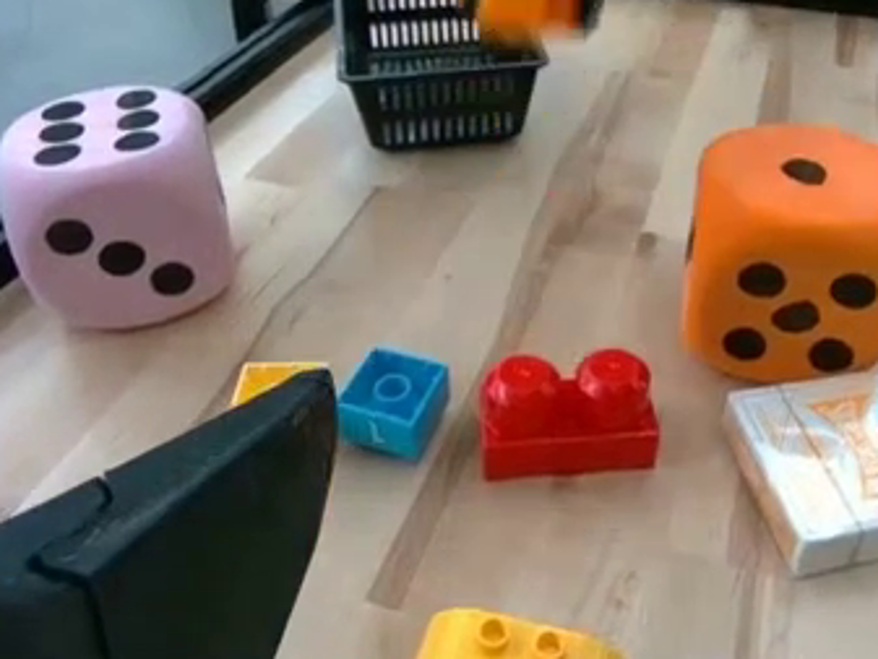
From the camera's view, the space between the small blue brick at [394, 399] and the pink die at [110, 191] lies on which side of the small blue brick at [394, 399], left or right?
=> Left.
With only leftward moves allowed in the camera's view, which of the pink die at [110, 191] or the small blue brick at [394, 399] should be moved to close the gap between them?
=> The small blue brick.
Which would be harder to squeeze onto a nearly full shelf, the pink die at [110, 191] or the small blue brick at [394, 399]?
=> The pink die.
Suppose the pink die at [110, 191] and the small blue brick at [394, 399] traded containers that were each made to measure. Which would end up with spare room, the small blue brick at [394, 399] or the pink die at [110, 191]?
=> The small blue brick.
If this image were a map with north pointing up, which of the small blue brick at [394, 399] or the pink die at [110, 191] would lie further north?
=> The pink die.
